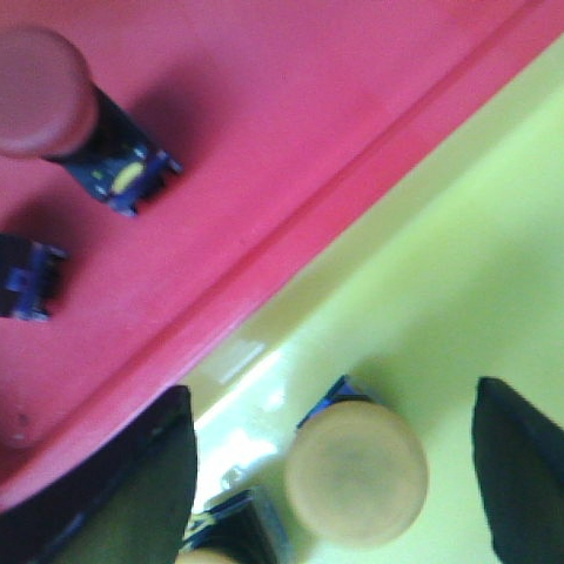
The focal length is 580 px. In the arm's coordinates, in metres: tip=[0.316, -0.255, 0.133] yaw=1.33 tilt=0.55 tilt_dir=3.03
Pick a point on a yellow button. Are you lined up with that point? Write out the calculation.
Yellow button: at (355, 474)
Spot straight below the gripper: (357, 414)
Gap right in the picture ≈ -0.001 m
Gap up in the picture ≈ -0.016 m
Picture right, in the arm's axes = (cos(yaw), sin(yaw)) = (cos(1.33), sin(1.33)) = (0.238, 0.971)
Picture up, in the arm's axes = (-sin(yaw), cos(yaw)) = (-0.971, 0.238)
Move = gap right × picture right + gap up × picture up = -0.001 × (0.238, 0.971) + (-0.016) × (-0.971, 0.238) = (0.015, -0.005) m
New position = tip + move = (0.316, -0.255) + (0.015, -0.005) = (0.331, -0.260) m
Distance to move = √(0.015² + (-0.005)²) = 0.016 m
Lined up (within 0.02 m)? 0.016 < 0.02, so yes
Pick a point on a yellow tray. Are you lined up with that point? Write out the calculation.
Yellow tray: at (546, 259)
Spot straight below the gripper: (357, 414)
Gap right in the picture ≈ 0.072 m
Gap up in the picture ≈ 0.054 m
Picture right, in the arm's axes = (cos(yaw), sin(yaw)) = (cos(1.33), sin(1.33)) = (0.238, 0.971)
Picture up, in the arm's axes = (-sin(yaw), cos(yaw)) = (-0.971, 0.238)
Move = gap right × picture right + gap up × picture up = 0.072 × (0.238, 0.971) + 0.054 × (-0.971, 0.238) = (-0.035, 0.083) m
New position = tip + move = (0.316, -0.255) + (-0.035, 0.083) = (0.281, -0.172) m
Distance to move = √((-0.035)² + 0.083²) = 0.090 m
Lined up (within 0.02 m)? 0.090 ≥ 0.02, so no
